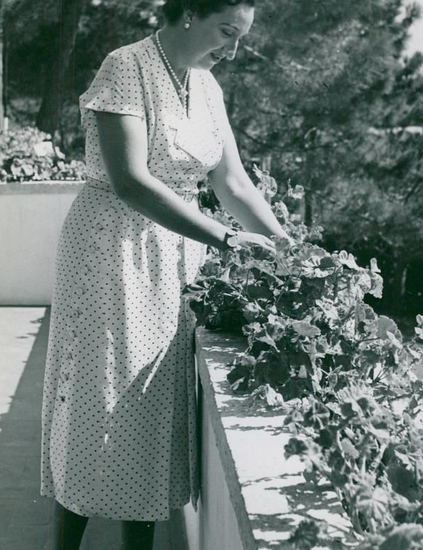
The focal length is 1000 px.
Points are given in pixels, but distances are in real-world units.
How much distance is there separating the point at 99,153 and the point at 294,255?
499 millimetres

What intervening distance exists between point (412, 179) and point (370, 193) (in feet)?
1.86

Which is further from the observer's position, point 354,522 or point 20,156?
point 20,156

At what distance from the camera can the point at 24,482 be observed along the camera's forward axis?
3871 millimetres

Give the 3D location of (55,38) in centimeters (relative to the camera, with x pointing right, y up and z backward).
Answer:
(-163, 248, -1046)

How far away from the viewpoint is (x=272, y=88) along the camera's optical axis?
9.96m

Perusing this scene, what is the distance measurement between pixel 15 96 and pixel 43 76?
0.80 metres

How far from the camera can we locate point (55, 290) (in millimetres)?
2247

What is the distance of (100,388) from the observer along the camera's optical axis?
2161mm

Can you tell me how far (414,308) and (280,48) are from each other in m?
3.82

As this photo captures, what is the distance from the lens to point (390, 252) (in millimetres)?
11239

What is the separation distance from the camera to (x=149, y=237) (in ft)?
7.03

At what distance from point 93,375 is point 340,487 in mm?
1119

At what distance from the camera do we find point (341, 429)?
1165 millimetres

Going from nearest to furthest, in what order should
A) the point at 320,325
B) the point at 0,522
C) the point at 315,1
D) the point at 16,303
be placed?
1. the point at 320,325
2. the point at 0,522
3. the point at 16,303
4. the point at 315,1

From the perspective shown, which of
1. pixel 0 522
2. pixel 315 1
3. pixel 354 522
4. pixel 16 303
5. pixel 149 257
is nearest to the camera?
pixel 354 522

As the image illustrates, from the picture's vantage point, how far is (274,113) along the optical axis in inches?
401

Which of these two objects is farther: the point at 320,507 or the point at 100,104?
the point at 100,104

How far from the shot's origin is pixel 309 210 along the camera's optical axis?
35.6 ft

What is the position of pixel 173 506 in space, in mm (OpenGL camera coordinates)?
(-89, -539, -2325)

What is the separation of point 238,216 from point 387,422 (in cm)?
118

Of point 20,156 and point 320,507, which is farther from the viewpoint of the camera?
point 20,156

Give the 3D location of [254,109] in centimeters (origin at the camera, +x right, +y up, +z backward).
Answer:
(43, 166, -999)
